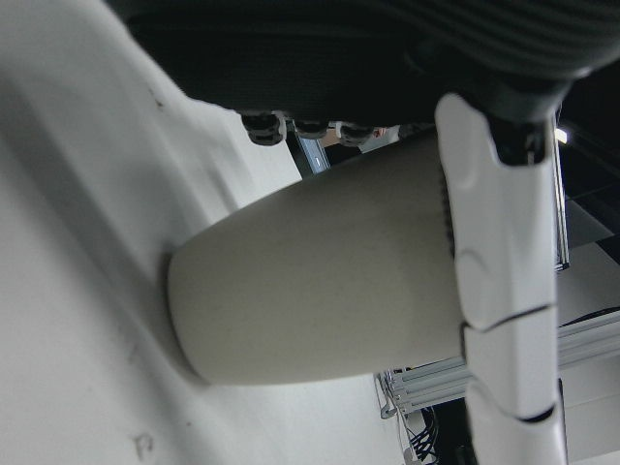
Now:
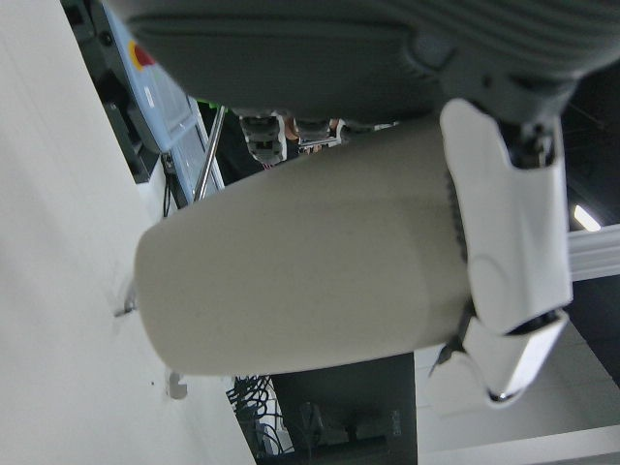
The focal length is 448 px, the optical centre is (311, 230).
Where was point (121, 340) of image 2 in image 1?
[389, 442]
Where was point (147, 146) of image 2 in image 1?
hidden
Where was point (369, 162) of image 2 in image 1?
moved
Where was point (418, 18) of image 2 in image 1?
on the gripper
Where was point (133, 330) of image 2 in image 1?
[388, 430]
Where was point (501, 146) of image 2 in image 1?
moved
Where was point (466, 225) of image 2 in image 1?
moved
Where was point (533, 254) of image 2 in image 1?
moved
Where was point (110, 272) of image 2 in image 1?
[371, 388]
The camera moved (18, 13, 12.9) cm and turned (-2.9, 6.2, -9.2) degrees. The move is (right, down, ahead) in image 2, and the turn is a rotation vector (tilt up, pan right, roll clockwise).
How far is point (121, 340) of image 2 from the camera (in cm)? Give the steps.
In image 1: (389, 442)
Lens distortion: small
Without the rotation = (389, 442) rotated by (2.9, -6.2, 9.2) degrees = (307, 419)
Disparity in x = 307 - 121 = 186 px
Pixels from centre = 307 - 311 = -4 px
Depth = (focal length * move right - pixels from centre * move ahead) / disparity = (448 * 18 - (-4) * 12.9) / 186 = (8064 - (-51.6)) / 186 = 8115.6 / 186 = 43.6 cm
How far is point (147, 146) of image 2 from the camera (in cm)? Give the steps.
In image 1: hidden, so can't triangulate
Depth by eye ≈ 60.5 cm
